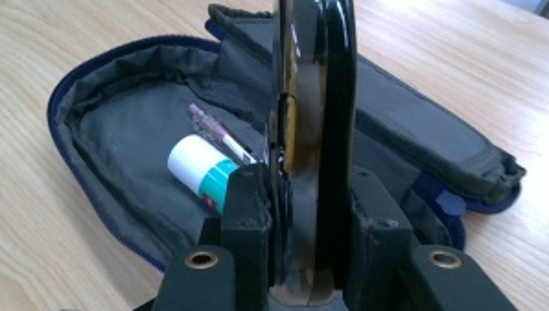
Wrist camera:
3D dist the open pouch @ (107, 137) to the surface at (19, 34)	16.5 cm
the surface at (240, 85) distance to camera	26.1 cm
depth of the open pouch @ (107, 137)	22.8 cm
closer: the surface at (19, 34) or the surface at (137, 124)	the surface at (137, 124)
which nearer the surface at (85, 289) vs the surface at (56, 179)	the surface at (85, 289)
camera-to-surface at (468, 137) distance	23.3 cm
depth of the surface at (262, 131)	24.9 cm
